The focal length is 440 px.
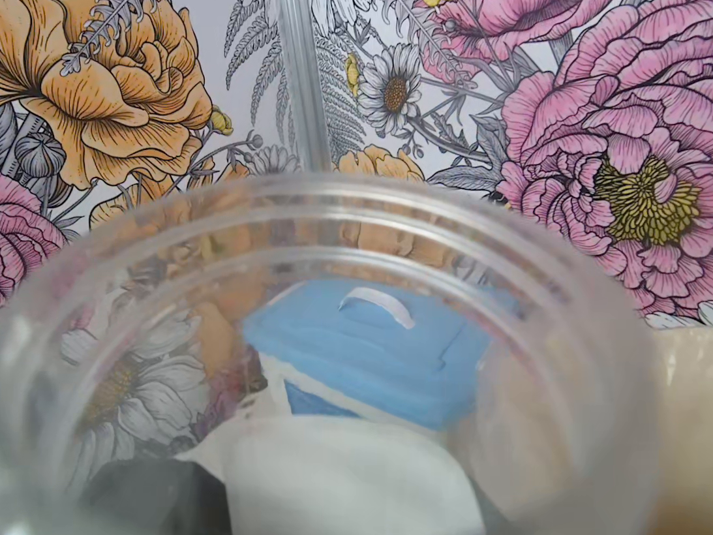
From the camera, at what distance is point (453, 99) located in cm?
59.1

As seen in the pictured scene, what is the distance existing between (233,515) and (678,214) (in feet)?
1.767

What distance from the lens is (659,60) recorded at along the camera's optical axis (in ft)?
1.457

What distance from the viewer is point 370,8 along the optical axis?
0.617 meters

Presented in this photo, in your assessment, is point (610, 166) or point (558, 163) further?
point (558, 163)

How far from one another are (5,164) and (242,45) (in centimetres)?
36.0

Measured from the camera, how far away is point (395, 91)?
642 millimetres

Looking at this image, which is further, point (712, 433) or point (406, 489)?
point (712, 433)

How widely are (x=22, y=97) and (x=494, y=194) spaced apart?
582 millimetres

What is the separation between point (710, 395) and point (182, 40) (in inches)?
26.27

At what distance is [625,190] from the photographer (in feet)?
1.658

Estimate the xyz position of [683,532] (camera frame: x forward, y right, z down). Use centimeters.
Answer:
(40.1, 26.6, 20.2)

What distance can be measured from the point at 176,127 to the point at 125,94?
7.7cm

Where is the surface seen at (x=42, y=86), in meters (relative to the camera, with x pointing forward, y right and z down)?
(0.457, -0.360, -0.193)

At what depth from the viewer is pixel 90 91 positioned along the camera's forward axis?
0.496 meters

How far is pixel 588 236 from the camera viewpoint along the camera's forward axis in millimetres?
549

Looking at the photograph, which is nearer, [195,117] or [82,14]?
[82,14]

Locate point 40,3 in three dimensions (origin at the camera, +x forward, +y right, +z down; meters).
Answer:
(0.447, -0.358, -0.277)

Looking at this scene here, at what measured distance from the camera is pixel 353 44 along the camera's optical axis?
0.657 m

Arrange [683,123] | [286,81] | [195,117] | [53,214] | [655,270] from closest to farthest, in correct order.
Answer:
1. [683,123]
2. [53,214]
3. [655,270]
4. [195,117]
5. [286,81]

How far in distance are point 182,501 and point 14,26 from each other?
56.4 cm

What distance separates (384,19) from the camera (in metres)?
0.611

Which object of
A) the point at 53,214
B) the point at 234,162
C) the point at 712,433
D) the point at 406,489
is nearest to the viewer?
the point at 406,489
